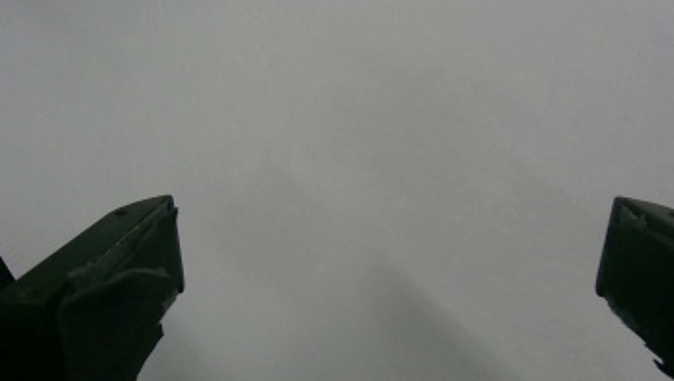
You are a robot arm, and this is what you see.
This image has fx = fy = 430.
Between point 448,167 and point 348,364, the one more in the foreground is point 348,364.
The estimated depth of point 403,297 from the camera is 15.5cm.
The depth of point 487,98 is 19.3cm.
